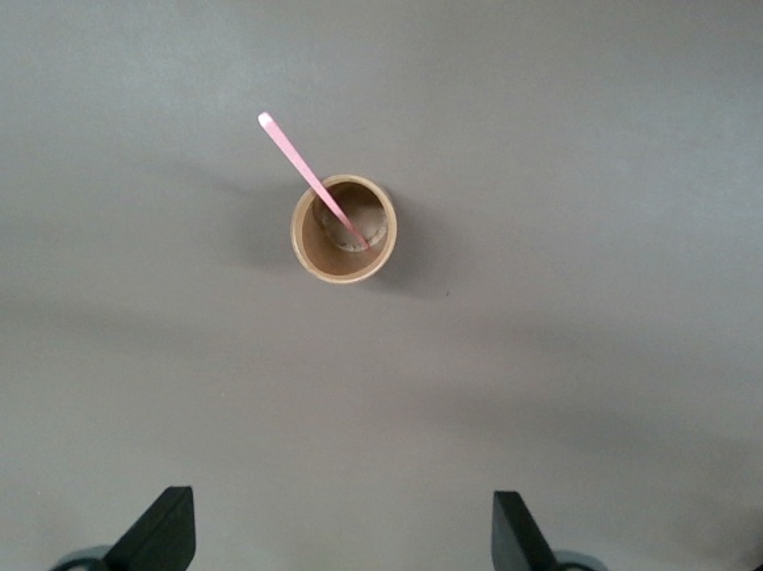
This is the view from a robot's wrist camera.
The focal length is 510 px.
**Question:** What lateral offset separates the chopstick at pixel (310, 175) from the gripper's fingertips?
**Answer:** 36 mm left

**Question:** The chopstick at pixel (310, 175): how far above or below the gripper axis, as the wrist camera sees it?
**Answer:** 135 mm up

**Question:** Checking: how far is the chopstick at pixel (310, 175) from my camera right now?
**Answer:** 348 mm

